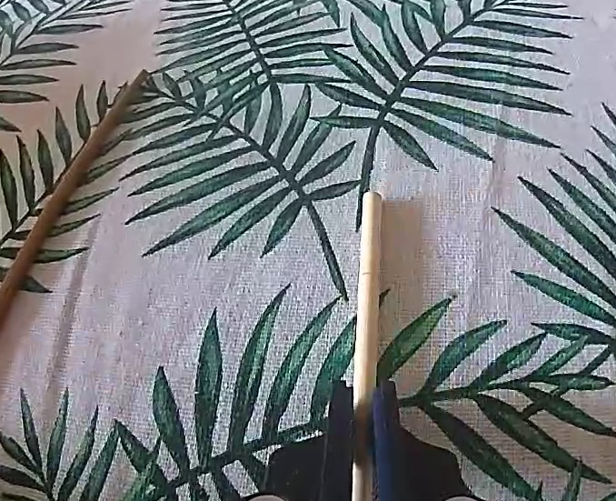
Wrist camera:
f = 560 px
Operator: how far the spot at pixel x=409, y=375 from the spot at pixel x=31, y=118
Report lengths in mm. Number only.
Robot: 182
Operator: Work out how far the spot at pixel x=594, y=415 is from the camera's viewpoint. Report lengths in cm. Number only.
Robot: 12.3
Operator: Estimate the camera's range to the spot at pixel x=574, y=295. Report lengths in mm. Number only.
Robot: 141
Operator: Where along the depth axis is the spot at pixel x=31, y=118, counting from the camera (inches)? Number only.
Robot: 8.3
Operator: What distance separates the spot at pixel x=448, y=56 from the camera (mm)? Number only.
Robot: 199
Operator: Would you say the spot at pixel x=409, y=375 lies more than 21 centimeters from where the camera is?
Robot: no
